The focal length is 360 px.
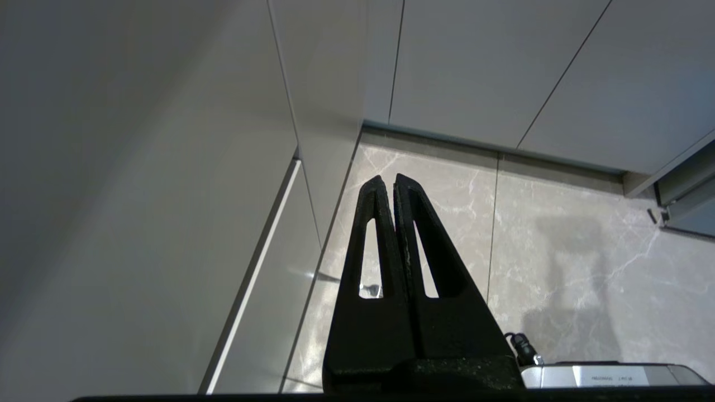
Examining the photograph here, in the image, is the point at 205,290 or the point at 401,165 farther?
the point at 401,165

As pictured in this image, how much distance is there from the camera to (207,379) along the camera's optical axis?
0.299m

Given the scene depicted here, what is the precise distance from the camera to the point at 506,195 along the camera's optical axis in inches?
35.71

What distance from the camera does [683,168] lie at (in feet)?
2.722

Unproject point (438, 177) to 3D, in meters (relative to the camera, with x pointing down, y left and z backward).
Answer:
(-0.075, -0.215, -0.927)

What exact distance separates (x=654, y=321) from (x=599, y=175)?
14.58 inches

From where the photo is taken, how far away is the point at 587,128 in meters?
0.759

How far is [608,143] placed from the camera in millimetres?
777

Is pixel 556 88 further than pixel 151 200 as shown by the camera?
Yes

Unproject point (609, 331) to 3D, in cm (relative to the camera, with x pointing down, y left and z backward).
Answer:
(27.0, -55.0, -76.5)

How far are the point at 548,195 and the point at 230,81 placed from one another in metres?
0.887

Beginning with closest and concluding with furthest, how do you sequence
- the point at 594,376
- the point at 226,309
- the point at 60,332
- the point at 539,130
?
the point at 60,332, the point at 226,309, the point at 594,376, the point at 539,130

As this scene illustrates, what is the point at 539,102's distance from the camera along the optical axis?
28.85 inches

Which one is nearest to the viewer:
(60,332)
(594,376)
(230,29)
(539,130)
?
(60,332)

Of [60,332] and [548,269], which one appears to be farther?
[548,269]

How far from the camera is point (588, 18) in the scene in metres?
0.573

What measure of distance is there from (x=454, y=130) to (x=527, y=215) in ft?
0.918

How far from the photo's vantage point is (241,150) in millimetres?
275

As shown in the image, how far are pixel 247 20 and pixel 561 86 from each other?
662mm

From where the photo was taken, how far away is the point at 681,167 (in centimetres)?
83.8

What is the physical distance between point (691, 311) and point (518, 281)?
381 millimetres

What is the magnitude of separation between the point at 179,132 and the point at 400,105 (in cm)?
68.8

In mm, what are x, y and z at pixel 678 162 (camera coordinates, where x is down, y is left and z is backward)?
(-98, -715, -780)
